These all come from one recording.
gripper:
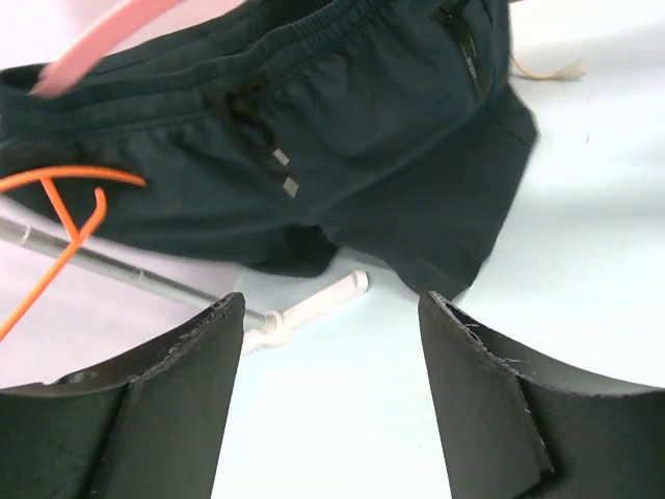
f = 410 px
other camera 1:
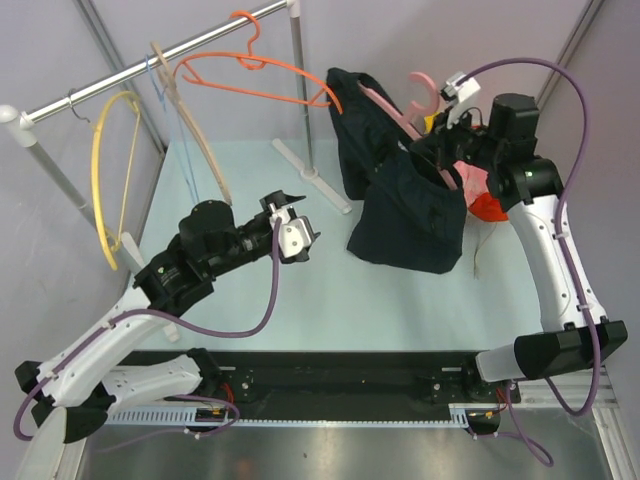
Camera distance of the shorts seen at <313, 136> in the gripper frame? 12.6 inches
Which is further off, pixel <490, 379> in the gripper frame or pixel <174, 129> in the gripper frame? pixel <174, 129> in the gripper frame
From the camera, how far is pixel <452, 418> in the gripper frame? 4.3 inches
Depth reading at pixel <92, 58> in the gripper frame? 10.1 inches
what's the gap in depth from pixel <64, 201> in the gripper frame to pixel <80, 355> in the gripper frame 11.8 inches
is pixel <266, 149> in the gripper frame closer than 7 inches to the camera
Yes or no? no
